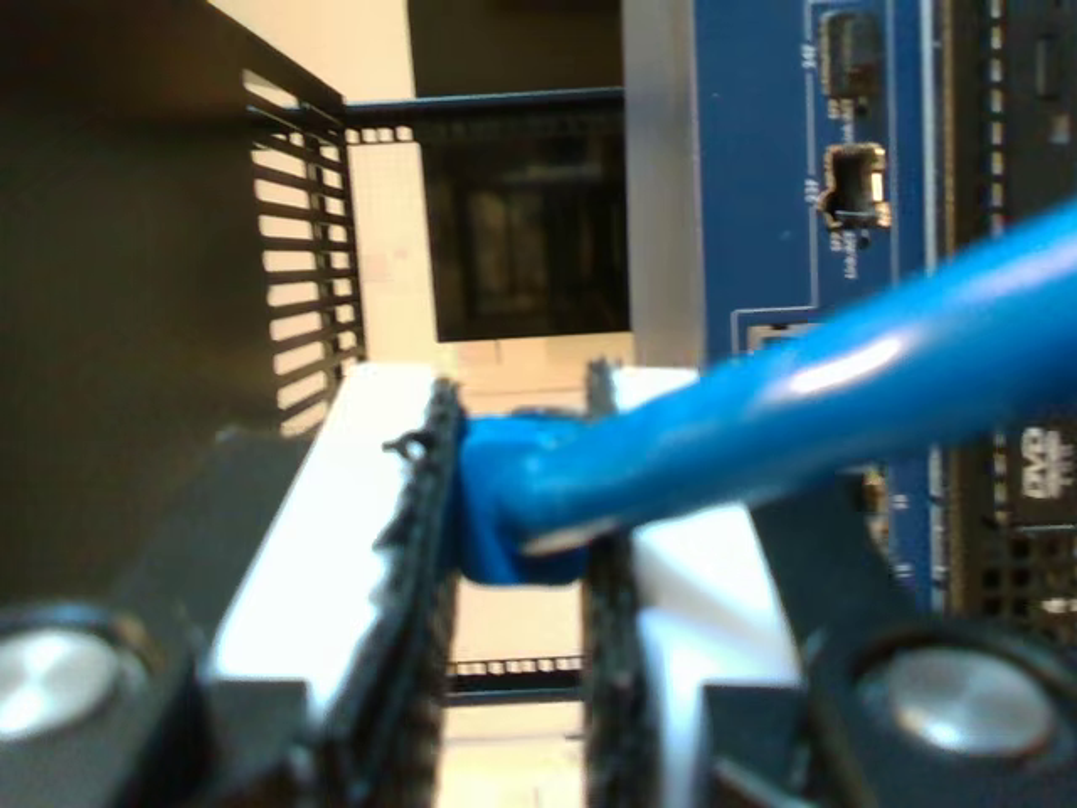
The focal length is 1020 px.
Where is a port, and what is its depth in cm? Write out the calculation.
Position in the image: (854, 202)
Opposite edges: (850, 145), (855, 228)
Size in pixels = √((855 - 850)² + (228 - 145)²) = 83 px
True size ≈ 1.5 cm
Distance = focal length × true size / size in pixels = 1020 × 1.5 / 83 = 18.4 cm
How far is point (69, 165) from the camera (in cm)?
25.8
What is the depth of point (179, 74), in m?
0.332
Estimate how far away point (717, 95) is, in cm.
19.6
